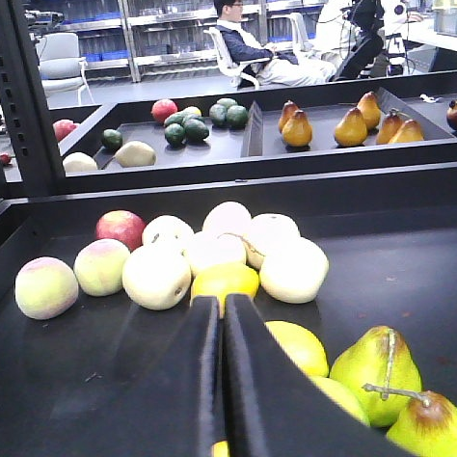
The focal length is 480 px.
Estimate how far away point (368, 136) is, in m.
1.169
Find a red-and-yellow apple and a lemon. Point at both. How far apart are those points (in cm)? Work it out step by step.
Red-and-yellow apple: at (44, 283), depth ~ 59.2 cm
Lemon: at (300, 343), depth ~ 44.0 cm
Difference across the image ~ 29.1 cm
Depth difference = 59.2 - 44.0 = 15.2 cm
Total distance = sqrt(difference across the image**2 + depth difference**2) = sqrt(29.1**2 + 15.2**2) = 32.8 cm
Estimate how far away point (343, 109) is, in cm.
147.0
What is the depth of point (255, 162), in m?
0.891
